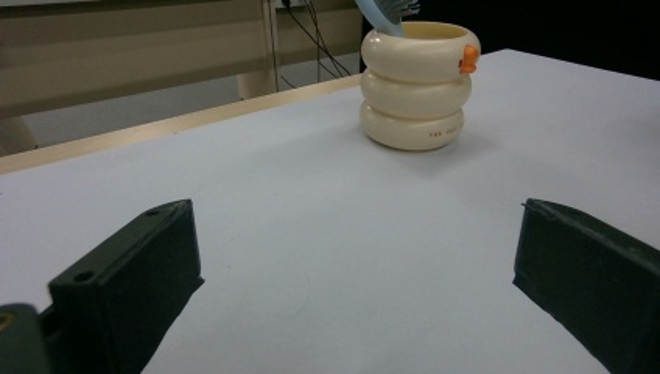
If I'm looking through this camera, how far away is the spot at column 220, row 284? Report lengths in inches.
It's roughly 7.8 in from the lens.

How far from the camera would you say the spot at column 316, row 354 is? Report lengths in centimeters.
Its depth is about 16.5 cm.

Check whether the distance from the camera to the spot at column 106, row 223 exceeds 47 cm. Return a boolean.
false

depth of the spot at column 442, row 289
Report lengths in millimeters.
The depth is 197 mm.

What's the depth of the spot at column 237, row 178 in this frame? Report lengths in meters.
Roughly 0.290 m.

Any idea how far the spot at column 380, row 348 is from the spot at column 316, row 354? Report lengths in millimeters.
Somewhere around 32 mm.

